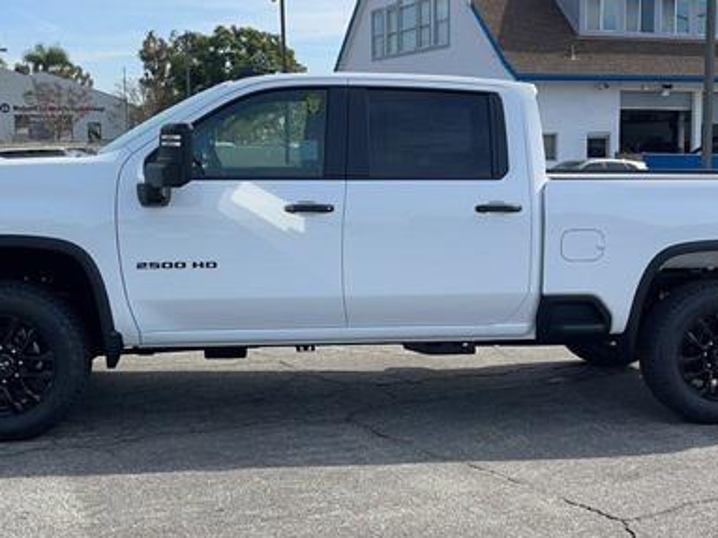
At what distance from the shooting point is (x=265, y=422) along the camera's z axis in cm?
602

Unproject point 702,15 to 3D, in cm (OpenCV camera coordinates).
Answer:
(1231, -908, 3592)

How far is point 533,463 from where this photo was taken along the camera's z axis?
207 inches

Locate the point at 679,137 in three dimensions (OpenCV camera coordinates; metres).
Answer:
(11.51, -4.71, 36.00)

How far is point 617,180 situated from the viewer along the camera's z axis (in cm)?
577

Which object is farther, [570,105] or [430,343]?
[570,105]

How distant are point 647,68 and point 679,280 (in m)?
29.3

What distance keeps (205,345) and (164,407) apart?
3.28 ft

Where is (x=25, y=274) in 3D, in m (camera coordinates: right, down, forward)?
(-1.89, 0.03, 5.78)

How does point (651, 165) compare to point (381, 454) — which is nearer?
point (381, 454)

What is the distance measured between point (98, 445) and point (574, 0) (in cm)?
3166

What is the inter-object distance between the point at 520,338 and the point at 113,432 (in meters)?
2.39

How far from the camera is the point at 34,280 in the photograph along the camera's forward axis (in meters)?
5.83

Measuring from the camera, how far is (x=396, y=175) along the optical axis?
565 centimetres

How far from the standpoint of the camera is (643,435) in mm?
5783

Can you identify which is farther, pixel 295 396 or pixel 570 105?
pixel 570 105

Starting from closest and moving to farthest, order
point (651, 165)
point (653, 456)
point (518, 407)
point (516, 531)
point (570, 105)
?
1. point (516, 531)
2. point (653, 456)
3. point (518, 407)
4. point (651, 165)
5. point (570, 105)

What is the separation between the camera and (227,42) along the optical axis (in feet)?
242

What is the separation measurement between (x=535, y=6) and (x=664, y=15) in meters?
4.80

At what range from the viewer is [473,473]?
510 centimetres

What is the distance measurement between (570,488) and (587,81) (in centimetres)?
2958

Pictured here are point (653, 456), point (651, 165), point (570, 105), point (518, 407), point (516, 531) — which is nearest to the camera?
point (516, 531)

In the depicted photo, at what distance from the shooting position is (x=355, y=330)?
5661 millimetres
